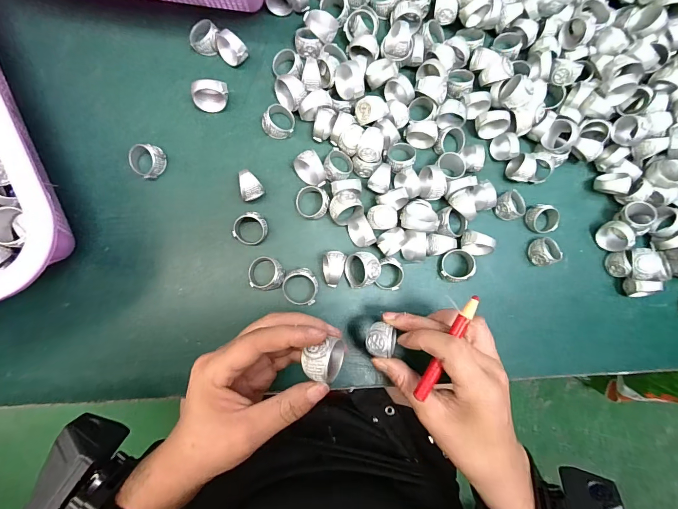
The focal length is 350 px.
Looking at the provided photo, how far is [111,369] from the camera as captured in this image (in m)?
0.268

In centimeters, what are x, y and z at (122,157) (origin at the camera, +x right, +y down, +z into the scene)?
(-17.4, -7.8, 28.0)

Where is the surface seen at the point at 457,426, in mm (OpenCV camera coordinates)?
(74, 107, 217)

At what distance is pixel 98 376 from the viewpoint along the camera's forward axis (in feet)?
0.873

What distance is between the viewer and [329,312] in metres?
0.287

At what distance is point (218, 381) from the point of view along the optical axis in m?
0.191

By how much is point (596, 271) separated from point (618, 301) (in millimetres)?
32

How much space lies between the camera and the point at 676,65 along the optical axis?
280mm

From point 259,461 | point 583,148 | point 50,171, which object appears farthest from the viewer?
point 259,461

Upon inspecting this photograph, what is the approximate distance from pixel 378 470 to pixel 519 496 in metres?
0.152

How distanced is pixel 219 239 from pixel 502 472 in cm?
25.6

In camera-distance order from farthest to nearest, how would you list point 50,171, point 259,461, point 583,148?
point 259,461, point 583,148, point 50,171

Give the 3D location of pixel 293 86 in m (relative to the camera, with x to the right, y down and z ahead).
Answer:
(-0.036, -0.133, 0.276)

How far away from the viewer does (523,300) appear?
1.007ft

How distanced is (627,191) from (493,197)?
119 mm

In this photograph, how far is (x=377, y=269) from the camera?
27.2 cm

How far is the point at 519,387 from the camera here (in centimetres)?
99.7

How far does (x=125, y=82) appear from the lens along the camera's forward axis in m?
0.291

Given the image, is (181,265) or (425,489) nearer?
(181,265)

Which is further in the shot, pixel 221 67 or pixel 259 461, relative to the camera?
pixel 259 461

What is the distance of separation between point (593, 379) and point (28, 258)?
1260 mm

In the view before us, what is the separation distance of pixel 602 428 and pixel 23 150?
136.5 centimetres

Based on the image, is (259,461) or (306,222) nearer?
(306,222)
